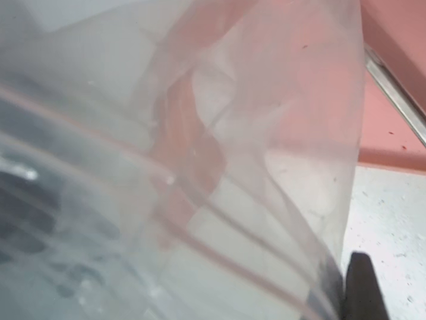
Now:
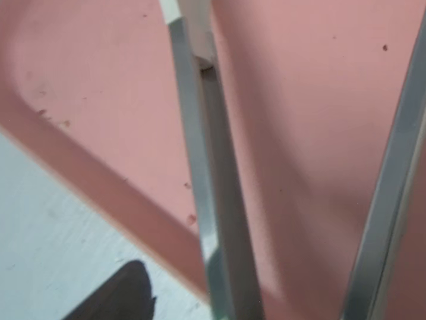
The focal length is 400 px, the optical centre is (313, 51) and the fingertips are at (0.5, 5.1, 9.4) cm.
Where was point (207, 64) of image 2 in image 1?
[380, 64]
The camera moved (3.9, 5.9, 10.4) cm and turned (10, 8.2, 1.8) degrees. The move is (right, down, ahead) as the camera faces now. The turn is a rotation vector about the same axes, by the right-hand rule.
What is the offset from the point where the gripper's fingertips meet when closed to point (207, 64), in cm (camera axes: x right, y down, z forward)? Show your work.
In image 1: (380, 64)
Lens distortion: small
With the camera's turn undone = (380, 64) rotated by (-10, -8.2, -1.8) degrees = (324, 133)
Parallax in x = 324 - 207 = 117 px
Pixels from centre = 324 - 313 = 11 px
Depth = (focal length * move right - pixels from centre * move ahead) / parallax = (400 * 3.9 - 11 * 10.4) / 117 = (1560 - 114.4) / 117 = 1445.6 / 117 = 12.4 cm
Right of the camera = (x - centre x) * depth / focal length = (207 - 313) * 12.4 / 400 = -3.3 cm
Down from the camera = (y - centre y) * depth / focal length = (64 - 51) * 12.4 / 400 = 0.4 cm
Offset = (right, down, depth) - fingertips = (-3.3, 0.4, 12.4) - (0.5, 5.1, 9.4) = (-3.8, -4.7, 3.0) cm
Between the fingers? no
